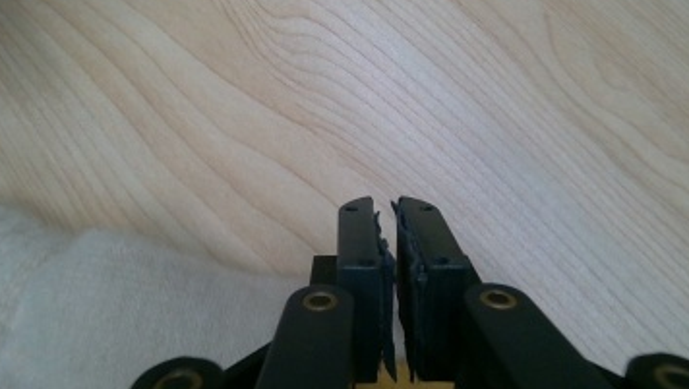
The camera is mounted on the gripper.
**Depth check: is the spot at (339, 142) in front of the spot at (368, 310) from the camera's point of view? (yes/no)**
No

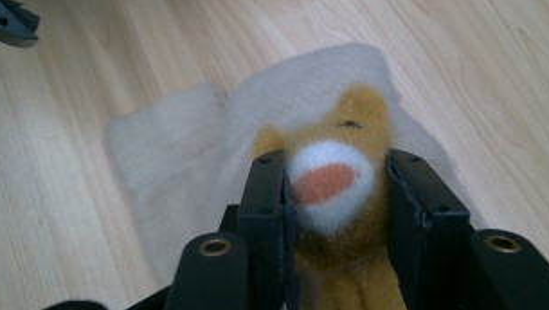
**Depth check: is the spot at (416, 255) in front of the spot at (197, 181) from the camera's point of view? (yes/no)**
Yes

